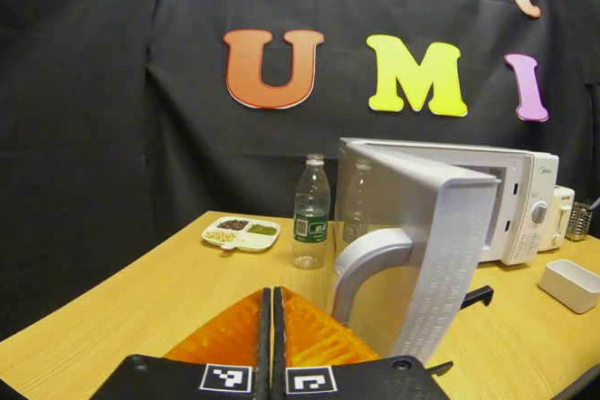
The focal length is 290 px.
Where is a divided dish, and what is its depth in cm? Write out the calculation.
Pixel: (242, 233)
Edge pixels: (204, 231), (277, 238)
Size in pixels = sqrt((277 - 204)^2 + (238 - 231)^2) = 73 px
Physical size: about 15.3 cm
Depth = focal length * physical size / size in pixels = 290 * 15.3 / 73 = 60.8 cm
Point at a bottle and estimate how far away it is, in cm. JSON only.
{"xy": [312, 210], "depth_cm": 46.1}
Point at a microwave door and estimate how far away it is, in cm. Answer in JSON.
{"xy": [432, 233], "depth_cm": 9.6}
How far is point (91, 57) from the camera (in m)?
0.57
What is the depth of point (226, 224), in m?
0.63
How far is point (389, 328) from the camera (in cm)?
10.7
